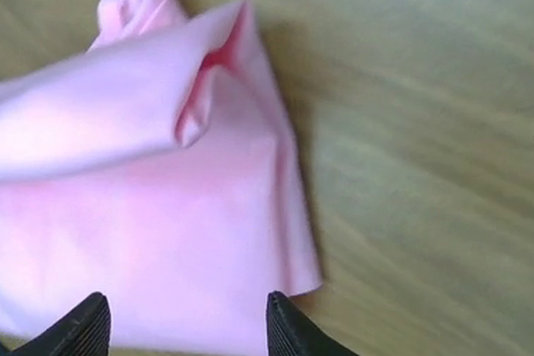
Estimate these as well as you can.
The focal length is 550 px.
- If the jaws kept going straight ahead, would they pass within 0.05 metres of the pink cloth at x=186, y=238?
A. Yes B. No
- B. No
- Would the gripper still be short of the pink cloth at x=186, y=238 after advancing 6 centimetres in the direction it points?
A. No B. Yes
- B. Yes
